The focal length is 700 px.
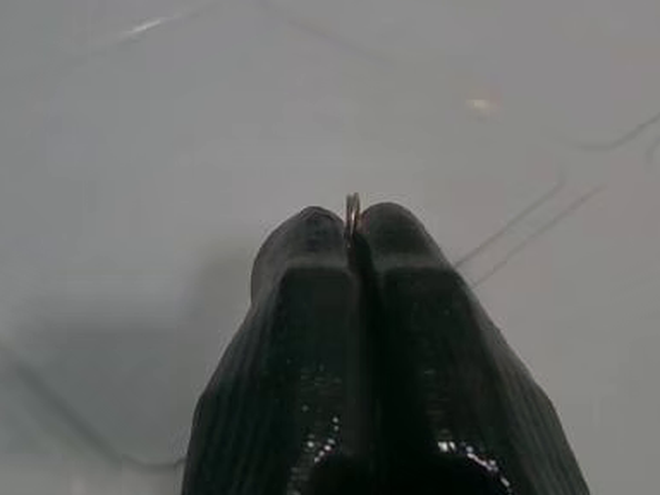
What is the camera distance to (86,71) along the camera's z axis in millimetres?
164

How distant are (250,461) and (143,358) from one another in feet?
0.19

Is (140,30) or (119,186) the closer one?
(119,186)

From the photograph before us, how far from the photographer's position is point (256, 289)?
7.4cm

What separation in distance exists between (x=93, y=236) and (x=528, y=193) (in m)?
0.09

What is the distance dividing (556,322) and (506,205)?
0.03 m

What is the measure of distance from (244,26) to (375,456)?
0.474ft

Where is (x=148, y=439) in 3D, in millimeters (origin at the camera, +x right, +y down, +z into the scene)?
(-26, 27, 101)

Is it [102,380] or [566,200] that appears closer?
[102,380]

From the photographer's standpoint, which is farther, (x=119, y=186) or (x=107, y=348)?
(x=119, y=186)

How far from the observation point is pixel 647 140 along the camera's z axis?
0.508 ft

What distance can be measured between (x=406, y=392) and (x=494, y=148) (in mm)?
100

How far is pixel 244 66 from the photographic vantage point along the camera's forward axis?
168 mm

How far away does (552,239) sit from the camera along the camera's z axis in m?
0.13

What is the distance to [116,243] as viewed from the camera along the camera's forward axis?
12.4 cm

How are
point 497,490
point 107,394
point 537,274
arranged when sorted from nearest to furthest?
point 497,490 < point 107,394 < point 537,274

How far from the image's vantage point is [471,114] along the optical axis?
159 millimetres

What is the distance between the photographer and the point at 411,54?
17.5cm

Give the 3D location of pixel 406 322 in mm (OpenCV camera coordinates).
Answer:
(7, 7, 64)

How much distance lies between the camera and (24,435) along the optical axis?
10.0 centimetres

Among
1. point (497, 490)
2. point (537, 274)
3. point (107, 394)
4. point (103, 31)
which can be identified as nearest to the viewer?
point (497, 490)

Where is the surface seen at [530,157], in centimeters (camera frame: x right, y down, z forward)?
(4.2, -1.9, 14.9)
